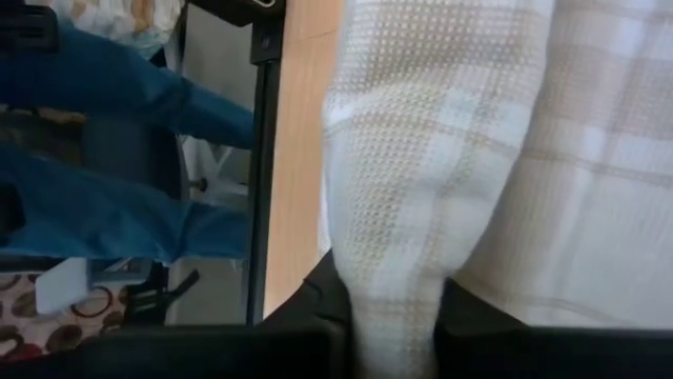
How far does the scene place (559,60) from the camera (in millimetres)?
99

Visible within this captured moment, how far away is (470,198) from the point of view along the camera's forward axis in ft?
0.266

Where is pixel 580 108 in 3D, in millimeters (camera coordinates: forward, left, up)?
(97, -70, 23)

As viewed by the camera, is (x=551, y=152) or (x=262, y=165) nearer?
(x=551, y=152)

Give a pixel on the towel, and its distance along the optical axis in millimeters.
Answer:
(393, 305), 68 millimeters

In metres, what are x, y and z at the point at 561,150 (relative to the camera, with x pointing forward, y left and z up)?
(0.099, -0.065, 0.012)

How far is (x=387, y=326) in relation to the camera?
0.067 m

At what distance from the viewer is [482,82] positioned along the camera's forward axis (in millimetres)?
80

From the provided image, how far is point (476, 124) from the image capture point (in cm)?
8.0

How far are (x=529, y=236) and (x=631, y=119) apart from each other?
1.63 inches

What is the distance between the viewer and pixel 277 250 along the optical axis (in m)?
0.176

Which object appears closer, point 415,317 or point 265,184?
point 415,317

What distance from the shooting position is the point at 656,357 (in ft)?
0.120

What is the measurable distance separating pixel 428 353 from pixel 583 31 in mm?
97

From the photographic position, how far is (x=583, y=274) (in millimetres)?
99

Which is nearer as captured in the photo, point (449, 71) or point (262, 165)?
point (449, 71)

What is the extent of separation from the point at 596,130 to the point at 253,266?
0.161 metres
